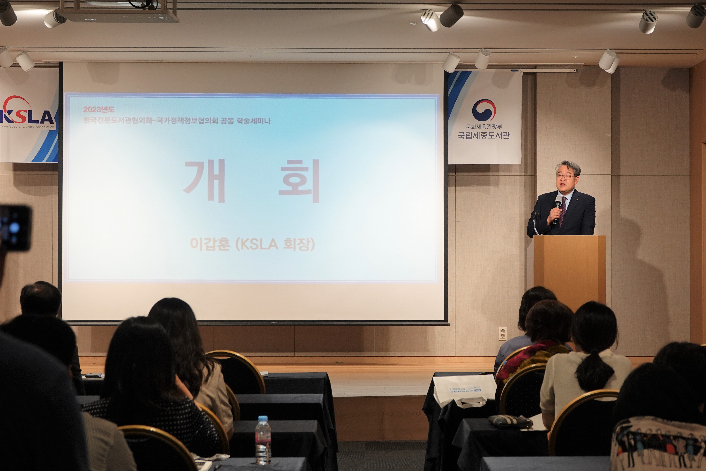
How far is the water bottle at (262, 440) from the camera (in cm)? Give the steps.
Opposite edges: (263, 415), (263, 464)
Actual span ≈ 17.5 cm
Span in the image = 464 - 415 = 49 px
Focal length ≈ 1680 px
Distance from the camera = focal length * actual span / span in the image = 1680 * 17.5 / 49 = 600.0 cm
